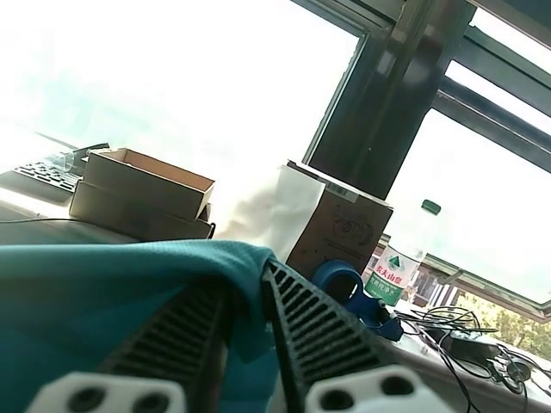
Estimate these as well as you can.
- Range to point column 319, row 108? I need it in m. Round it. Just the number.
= 1.03
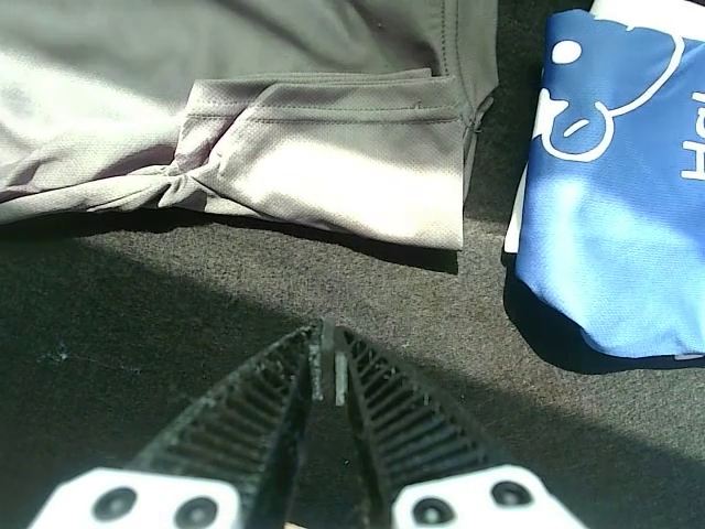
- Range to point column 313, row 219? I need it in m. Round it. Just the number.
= 0.26
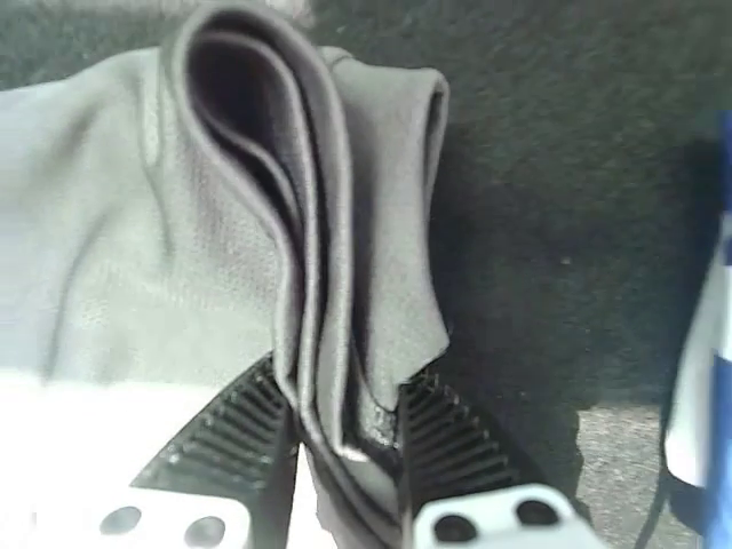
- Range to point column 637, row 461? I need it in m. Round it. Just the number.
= 0.18
